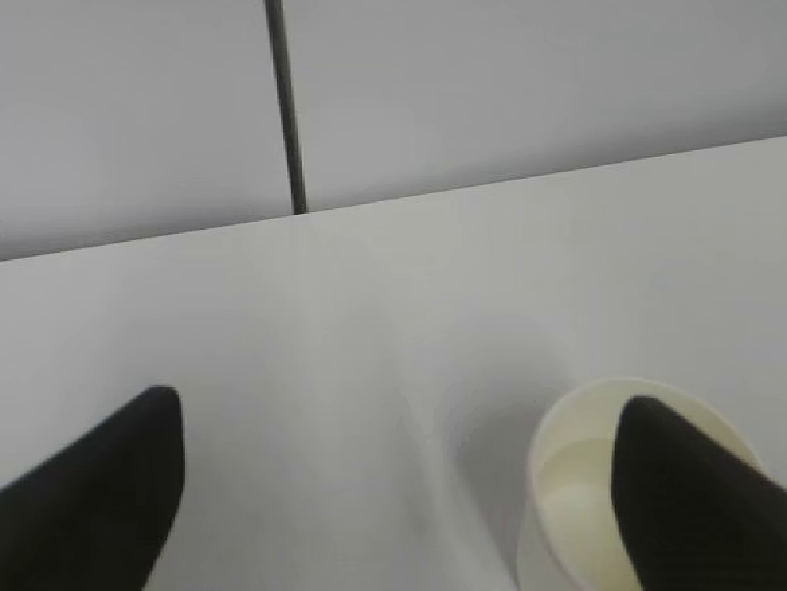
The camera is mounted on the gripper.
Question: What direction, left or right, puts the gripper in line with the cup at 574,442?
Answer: Right.

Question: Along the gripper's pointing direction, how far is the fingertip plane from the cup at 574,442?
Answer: 97 mm.

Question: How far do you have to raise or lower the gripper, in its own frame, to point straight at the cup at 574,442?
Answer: 74 mm down.

